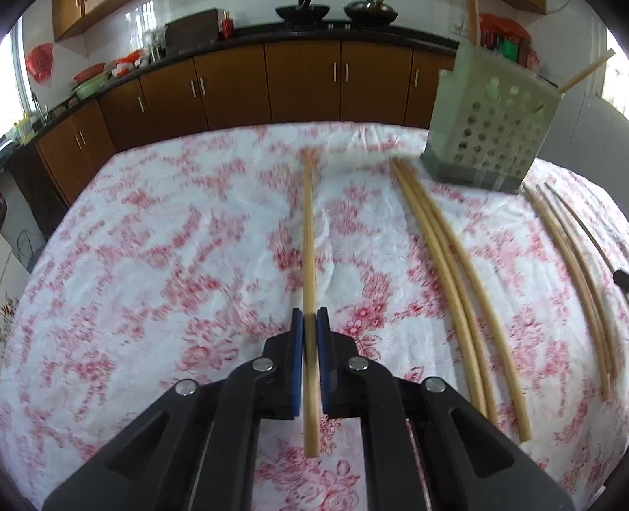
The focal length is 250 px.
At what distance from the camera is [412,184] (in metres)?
0.212

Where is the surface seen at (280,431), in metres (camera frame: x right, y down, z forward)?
(-0.016, 0.084, 0.097)

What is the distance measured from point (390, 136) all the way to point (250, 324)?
27.6cm

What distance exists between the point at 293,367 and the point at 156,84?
5.194ft

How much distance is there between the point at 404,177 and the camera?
219mm

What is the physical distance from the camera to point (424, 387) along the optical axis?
0.065m

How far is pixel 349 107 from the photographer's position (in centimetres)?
116.9

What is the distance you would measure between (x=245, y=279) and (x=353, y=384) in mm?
100

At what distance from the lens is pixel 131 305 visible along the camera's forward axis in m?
0.137

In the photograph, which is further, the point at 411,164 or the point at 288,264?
the point at 411,164

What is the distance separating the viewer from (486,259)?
16.0 centimetres

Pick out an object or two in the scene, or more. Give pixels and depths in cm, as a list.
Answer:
- pale green perforated utensil holder (493,124): 16.0 cm
- wooden chopstick (308,242): 16.3 cm

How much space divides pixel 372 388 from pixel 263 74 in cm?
136.8

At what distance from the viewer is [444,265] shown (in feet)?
0.502

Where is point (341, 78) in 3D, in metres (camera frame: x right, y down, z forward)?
(0.144, -0.903, 1.037)

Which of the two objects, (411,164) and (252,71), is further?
(252,71)

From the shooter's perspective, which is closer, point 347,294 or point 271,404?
point 271,404

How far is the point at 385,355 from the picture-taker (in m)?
0.121
